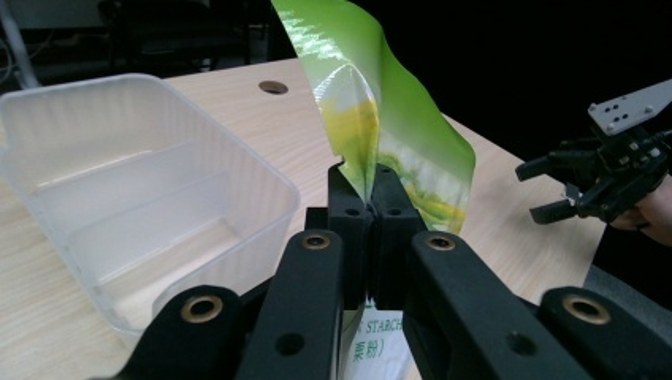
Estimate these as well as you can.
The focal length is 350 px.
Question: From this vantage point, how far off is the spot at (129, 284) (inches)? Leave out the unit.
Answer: 10.8

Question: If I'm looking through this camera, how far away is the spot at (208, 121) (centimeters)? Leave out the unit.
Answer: 30.8

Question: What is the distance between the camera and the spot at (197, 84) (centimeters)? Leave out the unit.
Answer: 53.0

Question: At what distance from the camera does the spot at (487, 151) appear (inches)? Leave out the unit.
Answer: 23.0

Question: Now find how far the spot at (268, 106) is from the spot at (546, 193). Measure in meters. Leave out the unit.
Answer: 0.445

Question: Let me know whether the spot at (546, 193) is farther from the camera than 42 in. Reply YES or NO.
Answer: NO

